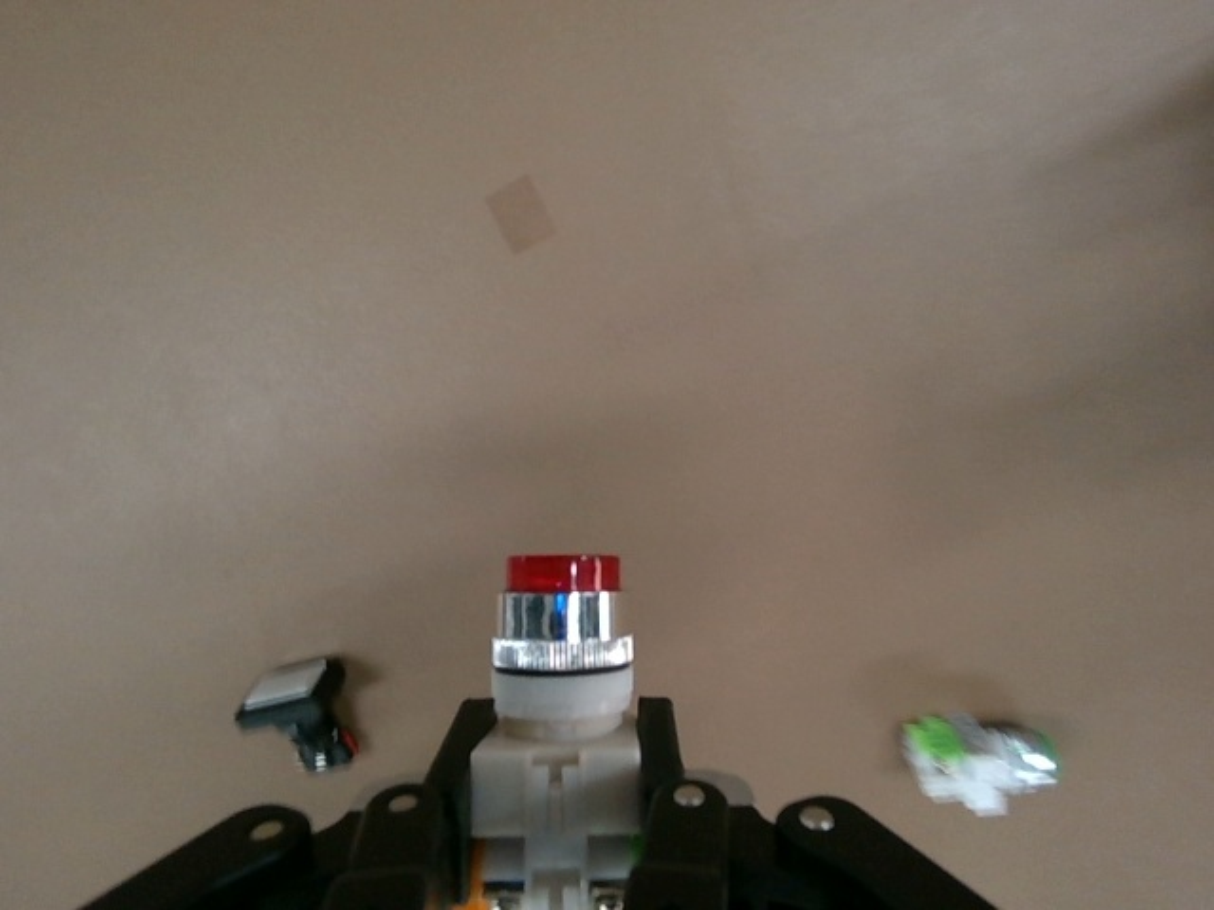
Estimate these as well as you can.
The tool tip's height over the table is 21.0 centimetres.
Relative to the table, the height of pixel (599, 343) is 0.0 centimetres.
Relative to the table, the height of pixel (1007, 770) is 3.3 centimetres.
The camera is 35.2 centimetres above the table.
